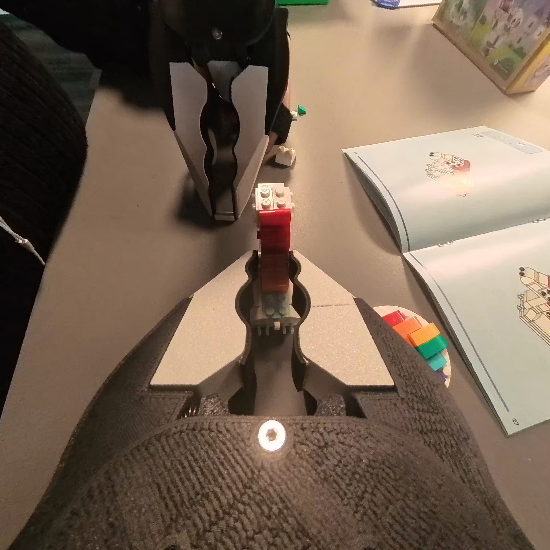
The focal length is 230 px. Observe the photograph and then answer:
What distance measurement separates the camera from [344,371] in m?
0.068

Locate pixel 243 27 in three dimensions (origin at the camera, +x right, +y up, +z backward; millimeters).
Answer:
(-20, 157, -146)

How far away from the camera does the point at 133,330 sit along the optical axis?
155 millimetres

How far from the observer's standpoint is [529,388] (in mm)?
144

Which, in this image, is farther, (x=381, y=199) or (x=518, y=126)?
(x=518, y=126)

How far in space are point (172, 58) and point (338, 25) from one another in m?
0.349

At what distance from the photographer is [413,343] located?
14.6cm

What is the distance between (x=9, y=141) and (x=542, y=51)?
1.616ft

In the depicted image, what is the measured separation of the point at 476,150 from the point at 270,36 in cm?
21.0

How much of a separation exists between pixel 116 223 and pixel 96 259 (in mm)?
35

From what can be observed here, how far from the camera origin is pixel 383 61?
1.019 feet

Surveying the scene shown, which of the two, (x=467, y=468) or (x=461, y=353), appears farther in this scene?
(x=461, y=353)

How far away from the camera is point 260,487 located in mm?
43

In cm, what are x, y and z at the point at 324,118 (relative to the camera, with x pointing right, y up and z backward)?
(5.4, 17.2, -25.6)

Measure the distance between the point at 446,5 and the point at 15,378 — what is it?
2.081ft

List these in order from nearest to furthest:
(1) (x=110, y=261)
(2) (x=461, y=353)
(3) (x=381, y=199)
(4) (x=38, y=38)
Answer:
(2) (x=461, y=353)
(1) (x=110, y=261)
(3) (x=381, y=199)
(4) (x=38, y=38)

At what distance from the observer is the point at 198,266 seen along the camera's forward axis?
0.579ft

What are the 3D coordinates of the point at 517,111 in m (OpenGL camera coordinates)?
(0.280, 0.189, -0.270)

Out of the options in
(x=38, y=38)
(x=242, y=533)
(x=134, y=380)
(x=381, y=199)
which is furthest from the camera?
(x=38, y=38)

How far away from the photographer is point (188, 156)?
0.172m

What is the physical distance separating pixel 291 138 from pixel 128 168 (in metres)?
0.161

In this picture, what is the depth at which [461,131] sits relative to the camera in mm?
251
